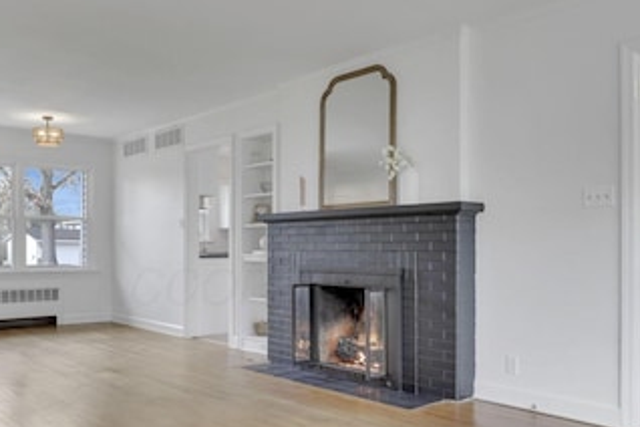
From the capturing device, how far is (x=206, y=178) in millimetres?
7871

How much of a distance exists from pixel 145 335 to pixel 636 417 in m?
5.41

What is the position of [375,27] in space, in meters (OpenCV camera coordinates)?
(0.36, -1.26, 4.77)

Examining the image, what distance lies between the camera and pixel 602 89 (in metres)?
4.15

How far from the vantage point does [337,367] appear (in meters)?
5.35

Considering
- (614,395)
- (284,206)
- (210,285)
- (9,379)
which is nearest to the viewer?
(614,395)

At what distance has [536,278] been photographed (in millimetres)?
4401

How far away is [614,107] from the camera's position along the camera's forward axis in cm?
409

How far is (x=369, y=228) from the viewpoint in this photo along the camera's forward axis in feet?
16.9

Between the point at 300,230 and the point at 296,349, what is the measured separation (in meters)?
1.03

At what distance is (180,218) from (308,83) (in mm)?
2633

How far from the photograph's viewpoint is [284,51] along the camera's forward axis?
17.3 ft

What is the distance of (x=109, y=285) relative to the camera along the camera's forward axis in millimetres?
9014

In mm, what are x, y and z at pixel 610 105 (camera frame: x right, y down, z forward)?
(1663, -601, 4105)

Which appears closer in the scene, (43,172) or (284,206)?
(284,206)

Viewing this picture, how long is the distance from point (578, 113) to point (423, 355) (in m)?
1.86

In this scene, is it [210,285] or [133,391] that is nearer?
[133,391]

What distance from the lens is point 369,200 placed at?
5.28 m

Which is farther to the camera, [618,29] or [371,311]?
[371,311]

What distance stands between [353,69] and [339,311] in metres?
1.97

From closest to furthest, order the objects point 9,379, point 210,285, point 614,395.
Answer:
point 614,395 → point 9,379 → point 210,285

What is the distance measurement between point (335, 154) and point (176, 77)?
5.25 feet

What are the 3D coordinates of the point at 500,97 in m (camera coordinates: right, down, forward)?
(1.18, -0.75, 4.65)
